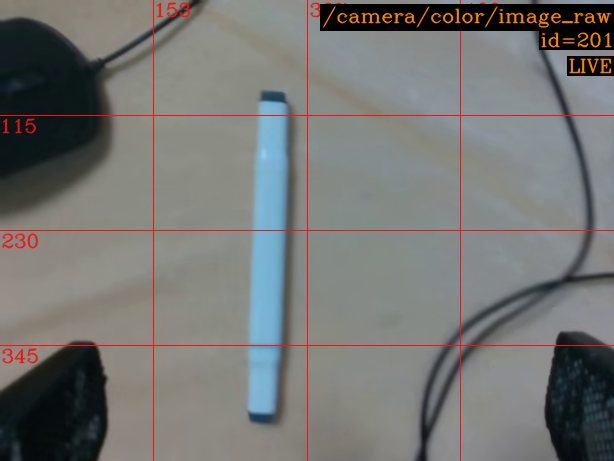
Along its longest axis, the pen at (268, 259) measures 15.4 centimetres.
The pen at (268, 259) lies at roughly 26.7 centimetres from the camera.
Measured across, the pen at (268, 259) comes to 1.5 centimetres.
